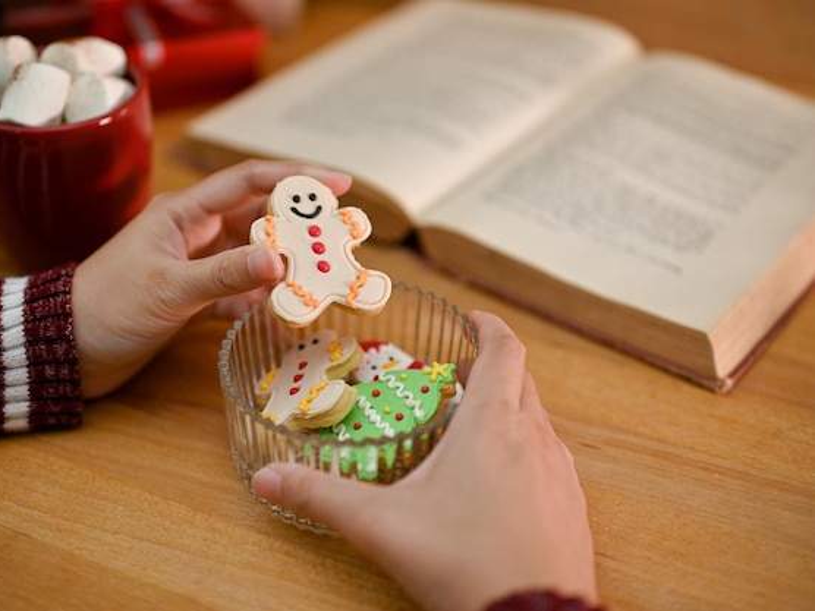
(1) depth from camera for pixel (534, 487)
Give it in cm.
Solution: 51.3
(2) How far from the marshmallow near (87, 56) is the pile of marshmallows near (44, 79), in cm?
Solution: 3.8
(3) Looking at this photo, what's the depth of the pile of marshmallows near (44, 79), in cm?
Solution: 60.8
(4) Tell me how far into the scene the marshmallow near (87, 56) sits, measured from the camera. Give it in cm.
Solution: 64.0
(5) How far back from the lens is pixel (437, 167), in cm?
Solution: 71.9
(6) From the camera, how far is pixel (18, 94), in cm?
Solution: 60.9
